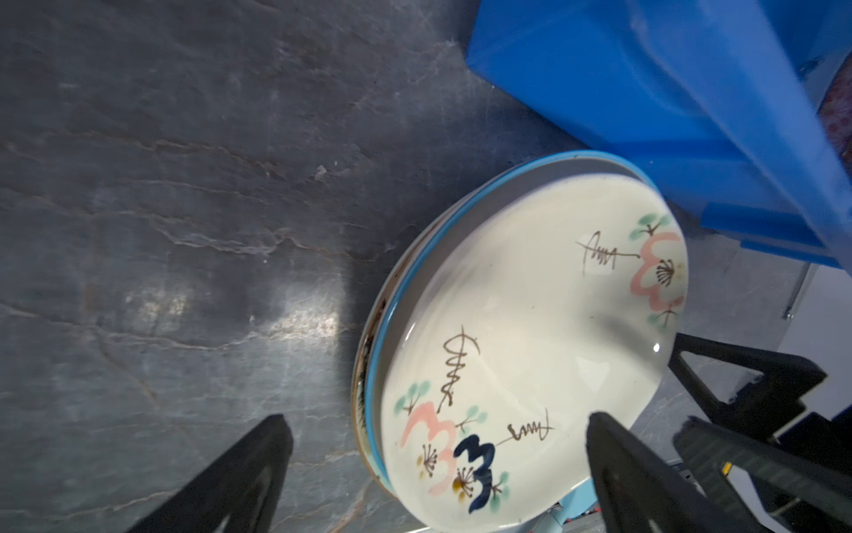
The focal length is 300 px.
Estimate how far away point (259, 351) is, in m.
0.13
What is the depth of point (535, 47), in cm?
9.9
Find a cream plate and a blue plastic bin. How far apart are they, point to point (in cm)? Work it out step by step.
Cream plate: at (537, 339), depth ≈ 17.2 cm
Blue plastic bin: at (587, 60), depth ≈ 9.5 cm
Difference across the image ≈ 10.2 cm
Depth difference = 17.2 - 9.5 = 7.7 cm
Straight-line distance = sqrt(difference across the image^2 + depth difference^2) = sqrt(10.2^2 + 7.7^2) = 12.8 cm
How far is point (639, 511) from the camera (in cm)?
7.7
